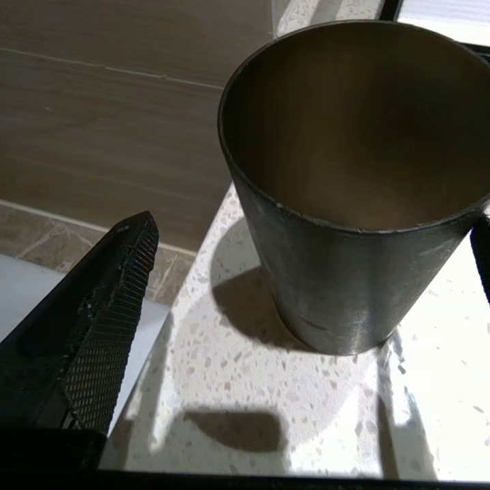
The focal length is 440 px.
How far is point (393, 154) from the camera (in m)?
0.162
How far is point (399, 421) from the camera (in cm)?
17.9
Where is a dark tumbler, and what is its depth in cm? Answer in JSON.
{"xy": [370, 114], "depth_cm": 15.7}
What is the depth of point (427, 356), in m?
0.192
